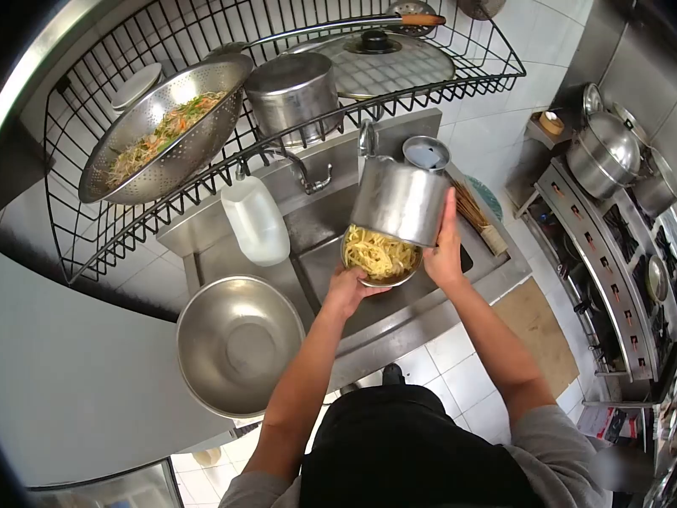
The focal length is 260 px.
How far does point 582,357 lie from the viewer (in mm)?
1014

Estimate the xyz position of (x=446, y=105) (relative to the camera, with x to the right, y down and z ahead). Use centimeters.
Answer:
(36.7, -52.9, 74.8)

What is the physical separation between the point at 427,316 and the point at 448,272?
0.273m

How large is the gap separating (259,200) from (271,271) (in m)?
0.243

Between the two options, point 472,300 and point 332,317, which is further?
point 332,317

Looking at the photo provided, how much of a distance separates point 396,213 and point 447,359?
1.212 meters

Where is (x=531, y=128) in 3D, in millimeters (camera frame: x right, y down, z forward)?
(955, -656, 924)

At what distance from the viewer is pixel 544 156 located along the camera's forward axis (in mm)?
1300

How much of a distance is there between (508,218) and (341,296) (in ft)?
5.217

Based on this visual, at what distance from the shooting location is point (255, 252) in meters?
0.607

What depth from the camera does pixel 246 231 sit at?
0.569 meters

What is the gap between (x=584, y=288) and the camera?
1050 millimetres

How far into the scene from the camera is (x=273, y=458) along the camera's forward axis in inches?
9.90

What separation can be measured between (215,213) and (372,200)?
498 mm

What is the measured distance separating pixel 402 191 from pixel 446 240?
0.114 metres

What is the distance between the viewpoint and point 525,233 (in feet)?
4.789

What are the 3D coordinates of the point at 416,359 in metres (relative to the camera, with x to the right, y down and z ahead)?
(0.433, 0.586, 1.318)

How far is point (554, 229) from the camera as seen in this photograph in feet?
4.128

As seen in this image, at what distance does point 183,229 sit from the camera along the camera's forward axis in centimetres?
76.7
